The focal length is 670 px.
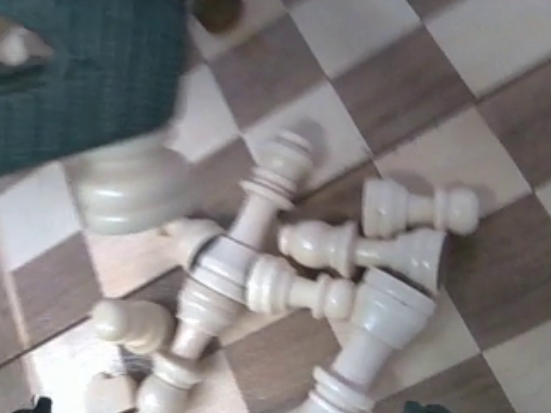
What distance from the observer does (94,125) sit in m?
0.077

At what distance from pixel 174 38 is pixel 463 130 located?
0.404ft

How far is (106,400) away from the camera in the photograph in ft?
0.595

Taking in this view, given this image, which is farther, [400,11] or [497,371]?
[400,11]

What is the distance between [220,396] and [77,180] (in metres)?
0.112

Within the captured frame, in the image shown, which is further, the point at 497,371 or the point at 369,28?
the point at 369,28

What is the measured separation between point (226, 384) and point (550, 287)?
0.285 feet

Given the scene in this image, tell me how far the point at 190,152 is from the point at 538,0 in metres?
0.107

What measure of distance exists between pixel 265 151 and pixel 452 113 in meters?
0.052

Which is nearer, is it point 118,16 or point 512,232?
point 118,16

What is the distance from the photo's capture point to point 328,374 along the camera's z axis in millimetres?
163

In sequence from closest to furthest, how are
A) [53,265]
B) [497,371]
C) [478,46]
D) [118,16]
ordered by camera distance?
[118,16] < [497,371] < [478,46] < [53,265]

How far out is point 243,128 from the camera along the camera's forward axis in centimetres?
20.6

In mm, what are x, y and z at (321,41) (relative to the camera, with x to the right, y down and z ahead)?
(14, -50, 205)

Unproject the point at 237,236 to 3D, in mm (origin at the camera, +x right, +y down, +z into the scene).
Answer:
(-11, 8, 182)

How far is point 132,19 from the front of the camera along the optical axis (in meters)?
0.073

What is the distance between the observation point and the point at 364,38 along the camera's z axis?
0.201m

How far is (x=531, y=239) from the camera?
0.171 m

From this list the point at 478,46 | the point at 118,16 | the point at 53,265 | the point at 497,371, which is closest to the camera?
the point at 118,16

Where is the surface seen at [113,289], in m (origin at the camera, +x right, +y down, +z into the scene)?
(-0.051, 0.026, 0.205)

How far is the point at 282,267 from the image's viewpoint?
0.177 m

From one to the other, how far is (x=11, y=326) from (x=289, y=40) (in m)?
0.129

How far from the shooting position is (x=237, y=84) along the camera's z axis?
0.692 feet
